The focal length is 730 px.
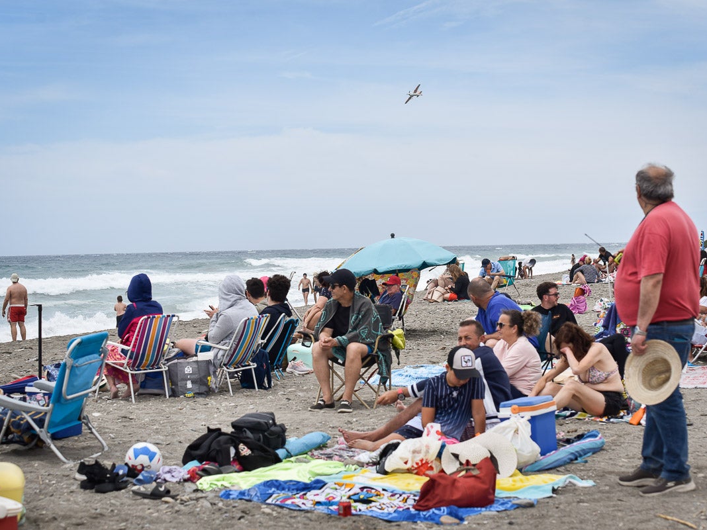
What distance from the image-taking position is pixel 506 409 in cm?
455

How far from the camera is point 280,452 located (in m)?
4.84

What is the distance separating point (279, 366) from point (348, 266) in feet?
10.2

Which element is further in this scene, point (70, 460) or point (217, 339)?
point (217, 339)

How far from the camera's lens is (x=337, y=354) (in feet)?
22.8

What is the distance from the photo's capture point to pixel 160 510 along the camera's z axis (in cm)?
389

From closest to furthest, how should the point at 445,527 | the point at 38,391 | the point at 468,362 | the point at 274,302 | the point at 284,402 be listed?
1. the point at 445,527
2. the point at 468,362
3. the point at 38,391
4. the point at 284,402
5. the point at 274,302

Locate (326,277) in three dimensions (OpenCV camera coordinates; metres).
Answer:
(-0.35, 0.16, 9.28)

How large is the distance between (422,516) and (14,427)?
3023 mm

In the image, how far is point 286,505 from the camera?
3.89 m

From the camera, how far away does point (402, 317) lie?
11.8 meters

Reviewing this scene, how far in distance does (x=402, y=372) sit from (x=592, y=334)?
3.87 metres

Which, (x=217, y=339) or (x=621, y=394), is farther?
(x=217, y=339)

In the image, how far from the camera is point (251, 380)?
807 centimetres

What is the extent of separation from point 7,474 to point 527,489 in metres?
2.63

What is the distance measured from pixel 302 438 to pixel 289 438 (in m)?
0.38

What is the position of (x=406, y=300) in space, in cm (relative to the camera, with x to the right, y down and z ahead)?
(85, 58, 1177)

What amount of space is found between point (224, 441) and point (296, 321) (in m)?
4.04

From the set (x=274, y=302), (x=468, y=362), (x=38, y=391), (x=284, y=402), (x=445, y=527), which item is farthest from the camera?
(x=274, y=302)

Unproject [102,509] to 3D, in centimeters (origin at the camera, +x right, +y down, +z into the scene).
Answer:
(-132, 129, 390)

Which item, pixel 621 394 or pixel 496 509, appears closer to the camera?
pixel 496 509

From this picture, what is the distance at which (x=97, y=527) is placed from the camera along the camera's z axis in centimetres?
366

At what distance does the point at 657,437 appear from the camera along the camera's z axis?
3888 millimetres
